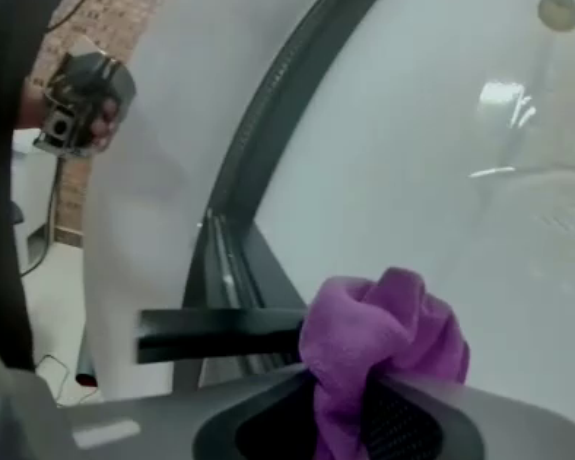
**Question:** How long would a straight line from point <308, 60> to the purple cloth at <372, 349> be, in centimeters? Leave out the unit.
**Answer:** 52

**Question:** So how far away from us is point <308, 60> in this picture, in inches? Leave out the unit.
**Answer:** 16

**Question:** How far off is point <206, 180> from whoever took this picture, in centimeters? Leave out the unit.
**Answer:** 53

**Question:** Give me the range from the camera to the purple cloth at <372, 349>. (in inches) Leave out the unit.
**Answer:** 3

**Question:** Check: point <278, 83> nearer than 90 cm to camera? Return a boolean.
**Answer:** True

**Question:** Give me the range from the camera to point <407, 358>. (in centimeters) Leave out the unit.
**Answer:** 8

